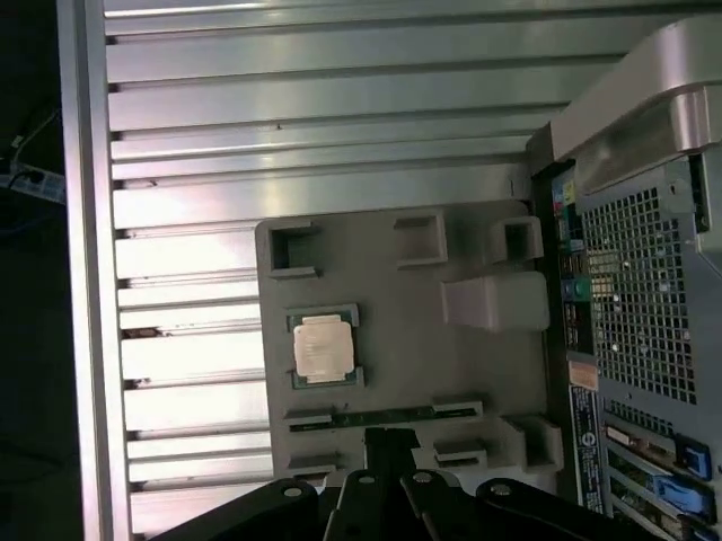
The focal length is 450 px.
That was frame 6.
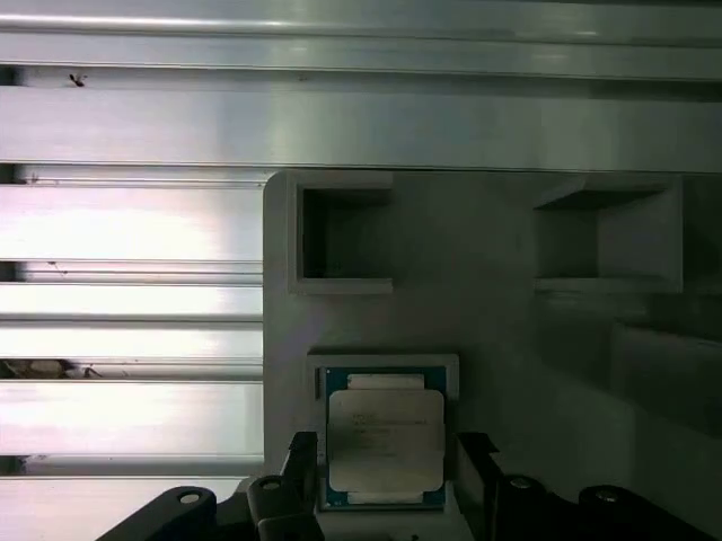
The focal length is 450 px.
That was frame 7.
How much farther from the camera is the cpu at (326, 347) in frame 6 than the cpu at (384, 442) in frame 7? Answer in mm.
165mm
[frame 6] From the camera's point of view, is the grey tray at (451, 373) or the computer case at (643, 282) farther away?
the grey tray
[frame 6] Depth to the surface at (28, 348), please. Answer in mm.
~1097mm
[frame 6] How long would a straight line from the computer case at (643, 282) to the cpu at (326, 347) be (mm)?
~204mm
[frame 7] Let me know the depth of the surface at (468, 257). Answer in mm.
~175mm
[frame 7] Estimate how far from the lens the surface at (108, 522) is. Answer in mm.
~180mm
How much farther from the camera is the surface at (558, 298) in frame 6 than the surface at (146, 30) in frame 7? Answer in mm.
161mm
